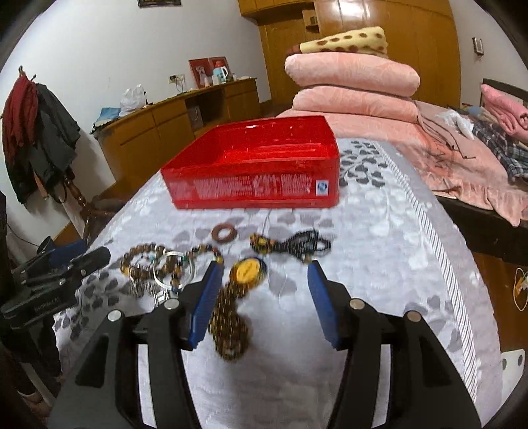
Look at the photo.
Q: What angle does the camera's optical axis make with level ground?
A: 38°
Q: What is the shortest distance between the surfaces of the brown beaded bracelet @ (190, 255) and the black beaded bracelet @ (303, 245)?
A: 3.2 cm
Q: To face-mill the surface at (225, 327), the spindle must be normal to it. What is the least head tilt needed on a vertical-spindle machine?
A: 9°
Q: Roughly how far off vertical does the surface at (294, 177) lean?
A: 0°
